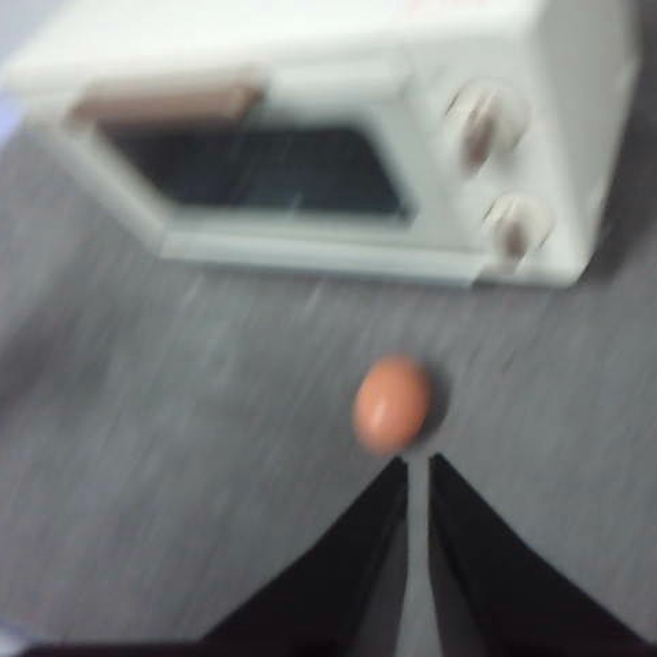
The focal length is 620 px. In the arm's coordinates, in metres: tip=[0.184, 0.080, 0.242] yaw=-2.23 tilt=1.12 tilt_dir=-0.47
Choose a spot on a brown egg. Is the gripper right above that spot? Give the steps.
Brown egg: at (393, 397)
Going straight down, the gripper lands: below the image
Error right in the image ≈ -0.079 m
Error up in the image ≈ 0.148 m
Image right, in the arm's axes = (cos(yaw), sin(yaw)) = (cos(-2.23), sin(-2.23)) = (-0.612, -0.790)
Image up, in the arm's axes = (-sin(yaw), cos(yaw)) = (0.790, -0.612)
Move = error right * image right + error up * image up = -0.079 * (-0.612, -0.790) + 0.148 * (0.790, -0.612) = (0.165, -0.028) m
Goal = tip + move = (0.184, 0.080) + (0.165, -0.028) = (0.349, 0.052) m
Length of the move = sqrt(0.165^2 + (-0.028)^2) = 0.167 m
Lined up (within 0.02 m)? 0.167 >= 0.02, so no
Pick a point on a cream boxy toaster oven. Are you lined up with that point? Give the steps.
Cream boxy toaster oven: at (383, 137)
Going straight down, the gripper lands: below the image
Error right in the image ≈ -0.042 m
Error up in the image ≈ 0.234 m
Image right, in the arm's axes = (cos(yaw), sin(yaw)) = (cos(-2.23), sin(-2.23)) = (-0.612, -0.790)
Image up, in the arm's axes = (-sin(yaw), cos(yaw)) = (0.790, -0.612)
Move = error right * image right + error up * image up = -0.042 * (-0.612, -0.790) + 0.234 * (0.790, -0.612) = (0.211, -0.110) m
Goal = tip + move = (0.184, 0.080) + (0.211, -0.110) = (0.395, -0.030) m
Length of the move = sqrt(0.211^2 + (-0.110)^2) = 0.238 m
Lined up (within 0.02 m)? 0.238 >= 0.02, so no
